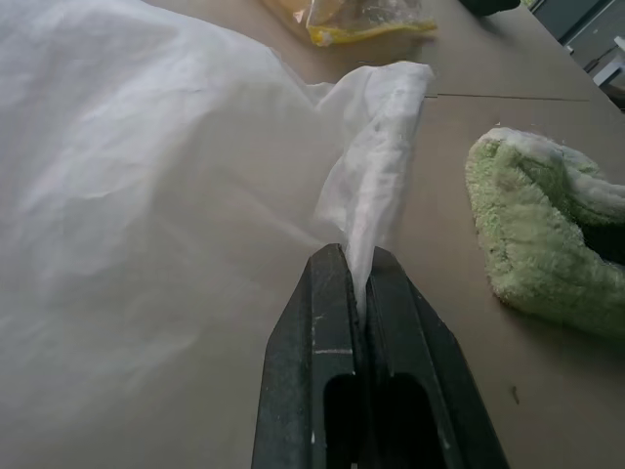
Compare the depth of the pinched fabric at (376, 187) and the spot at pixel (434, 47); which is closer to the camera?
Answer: The pinched fabric at (376, 187)
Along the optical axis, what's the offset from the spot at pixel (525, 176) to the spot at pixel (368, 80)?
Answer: -11.6cm
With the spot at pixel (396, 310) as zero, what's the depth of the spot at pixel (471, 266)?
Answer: 16.3cm
